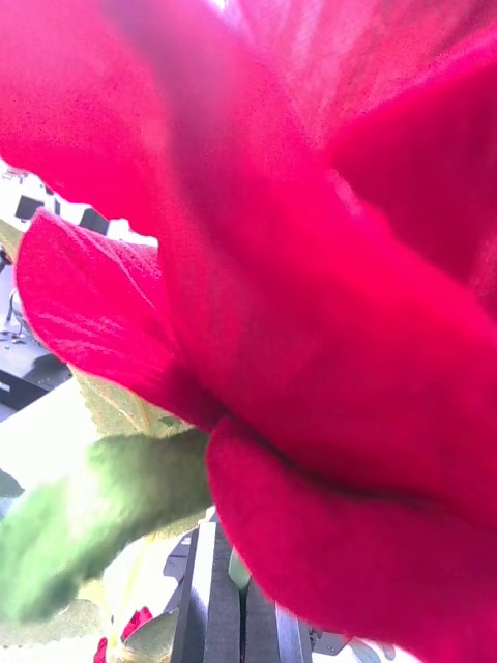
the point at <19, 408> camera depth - 2.05 metres
